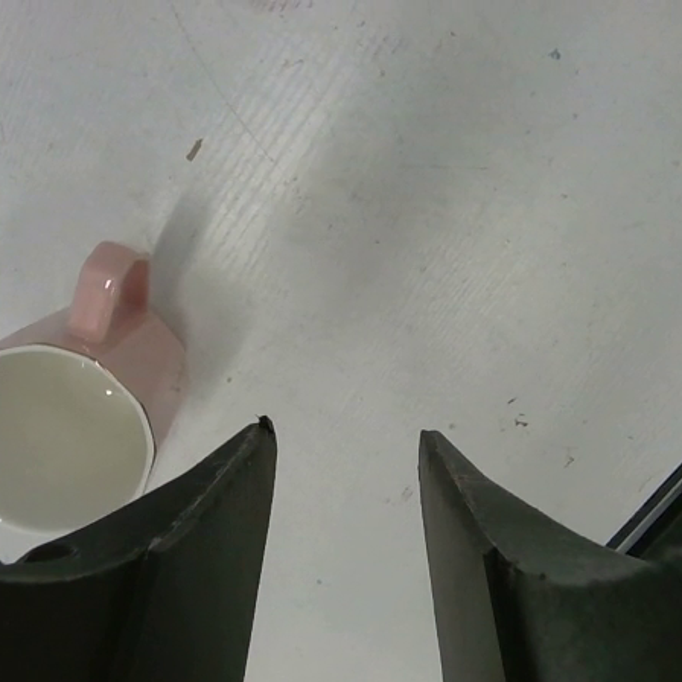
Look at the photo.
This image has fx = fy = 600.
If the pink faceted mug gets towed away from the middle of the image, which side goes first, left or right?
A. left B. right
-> A
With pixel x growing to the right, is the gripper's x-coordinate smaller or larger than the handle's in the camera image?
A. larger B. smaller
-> A
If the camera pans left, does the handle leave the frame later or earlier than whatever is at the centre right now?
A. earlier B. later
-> B
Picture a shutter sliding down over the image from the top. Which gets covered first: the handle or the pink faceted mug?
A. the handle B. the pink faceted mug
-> A
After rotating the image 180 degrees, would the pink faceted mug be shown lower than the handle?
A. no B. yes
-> A
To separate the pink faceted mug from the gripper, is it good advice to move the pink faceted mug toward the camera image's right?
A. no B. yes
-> A
